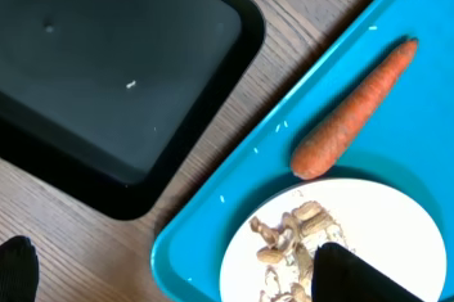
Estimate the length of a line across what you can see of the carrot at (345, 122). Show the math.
Actual span ≈ 12.8 cm
Endpoints: (298, 175), (417, 42)
Apparent span = sqrt((417 - 298)^2 + (175 - 42)^2) = 178 px
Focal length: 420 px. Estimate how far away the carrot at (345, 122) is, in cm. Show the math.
Distance from the camera = focal length * actual span / apparent span = 420 * 12.8 / 178 = 30.2 cm
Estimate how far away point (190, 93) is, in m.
0.32
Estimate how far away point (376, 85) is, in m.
0.30
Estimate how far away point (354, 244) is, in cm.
34.7
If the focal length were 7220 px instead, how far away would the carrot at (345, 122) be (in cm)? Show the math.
Distance from the camera = focal length * actual span / apparent span = 7220 * 12.8 / 178 = 519.2 cm
